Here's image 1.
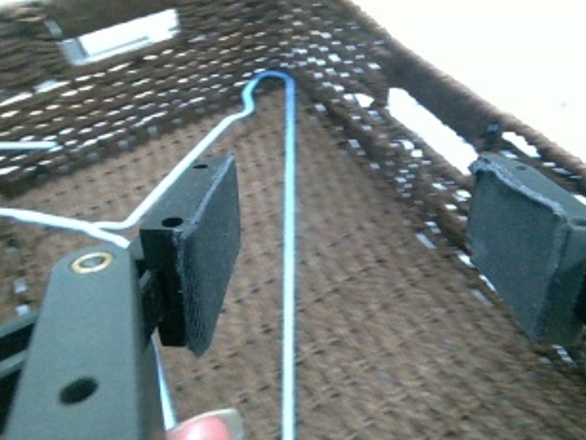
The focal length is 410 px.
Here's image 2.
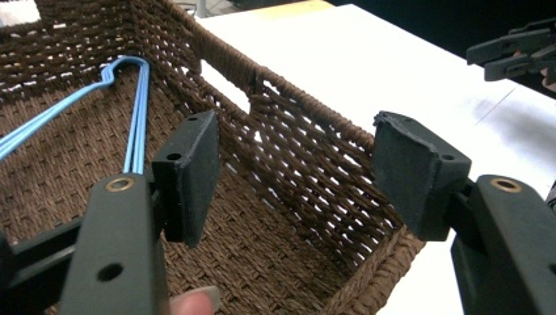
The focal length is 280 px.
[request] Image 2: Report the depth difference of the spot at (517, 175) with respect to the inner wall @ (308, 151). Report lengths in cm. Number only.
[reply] 12.8
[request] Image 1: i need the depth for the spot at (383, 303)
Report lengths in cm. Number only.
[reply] 25.8
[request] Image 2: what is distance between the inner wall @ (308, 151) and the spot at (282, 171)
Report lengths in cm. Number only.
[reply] 3.6
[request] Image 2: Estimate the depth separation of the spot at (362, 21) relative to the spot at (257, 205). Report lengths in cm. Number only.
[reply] 36.4
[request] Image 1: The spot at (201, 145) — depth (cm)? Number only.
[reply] 34.1
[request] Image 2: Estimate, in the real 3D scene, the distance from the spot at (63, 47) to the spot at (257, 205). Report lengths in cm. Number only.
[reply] 27.5
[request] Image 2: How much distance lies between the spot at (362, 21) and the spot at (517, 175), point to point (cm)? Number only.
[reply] 44.0
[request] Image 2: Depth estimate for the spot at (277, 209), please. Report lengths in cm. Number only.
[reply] 25.5
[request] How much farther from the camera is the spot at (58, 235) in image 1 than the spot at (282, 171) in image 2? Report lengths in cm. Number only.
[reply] 6.1
